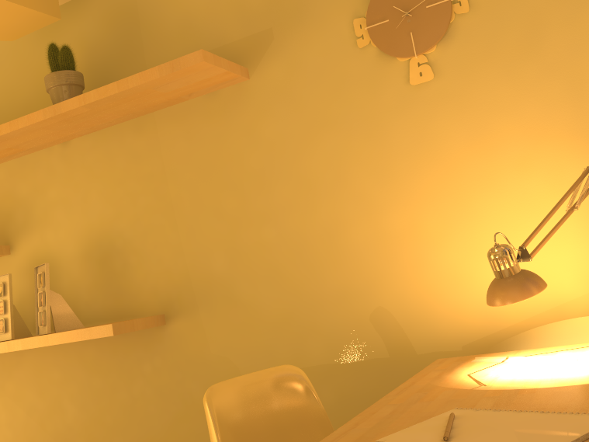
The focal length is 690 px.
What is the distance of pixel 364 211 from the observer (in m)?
2.23

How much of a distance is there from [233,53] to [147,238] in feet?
2.49

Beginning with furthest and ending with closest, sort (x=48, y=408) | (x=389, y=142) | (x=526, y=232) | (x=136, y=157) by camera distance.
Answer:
1. (x=48, y=408)
2. (x=136, y=157)
3. (x=389, y=142)
4. (x=526, y=232)

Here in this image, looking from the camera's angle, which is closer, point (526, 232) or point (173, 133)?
point (526, 232)

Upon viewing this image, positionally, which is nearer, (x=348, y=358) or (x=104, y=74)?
(x=348, y=358)

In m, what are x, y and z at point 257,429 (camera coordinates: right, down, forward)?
(-0.10, 0.54, 1.80)

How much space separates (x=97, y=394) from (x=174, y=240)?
72cm

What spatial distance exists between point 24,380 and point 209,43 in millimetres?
1606

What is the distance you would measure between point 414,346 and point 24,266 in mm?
1686

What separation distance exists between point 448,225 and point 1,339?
179 centimetres

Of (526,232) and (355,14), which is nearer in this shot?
(526,232)

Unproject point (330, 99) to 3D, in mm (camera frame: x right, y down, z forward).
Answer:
(120, -401, 2286)

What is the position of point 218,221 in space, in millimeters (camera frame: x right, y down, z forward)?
(-274, 3, 2465)

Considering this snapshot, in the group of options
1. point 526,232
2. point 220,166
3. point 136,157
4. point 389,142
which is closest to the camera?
point 526,232

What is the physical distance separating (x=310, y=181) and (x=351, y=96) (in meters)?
0.31

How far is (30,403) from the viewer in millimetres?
2848

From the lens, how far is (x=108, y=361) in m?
2.67

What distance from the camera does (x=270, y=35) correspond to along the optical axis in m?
2.38

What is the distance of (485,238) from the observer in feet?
6.80

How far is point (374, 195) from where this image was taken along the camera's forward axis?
87.4 inches

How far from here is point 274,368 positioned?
75.3 inches

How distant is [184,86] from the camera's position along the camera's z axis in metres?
2.36

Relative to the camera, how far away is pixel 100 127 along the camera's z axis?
266 centimetres
